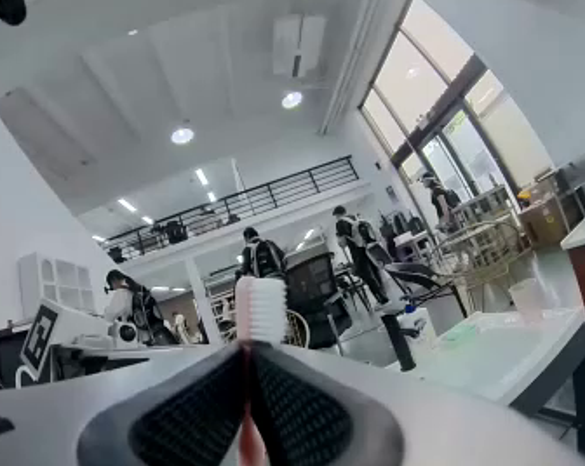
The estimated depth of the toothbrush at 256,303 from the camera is 11 cm.
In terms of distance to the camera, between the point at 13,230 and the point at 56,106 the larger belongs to the point at 56,106.
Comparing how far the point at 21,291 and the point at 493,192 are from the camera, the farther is the point at 493,192.
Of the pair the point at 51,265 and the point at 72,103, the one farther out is the point at 72,103.
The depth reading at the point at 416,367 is 68 cm.
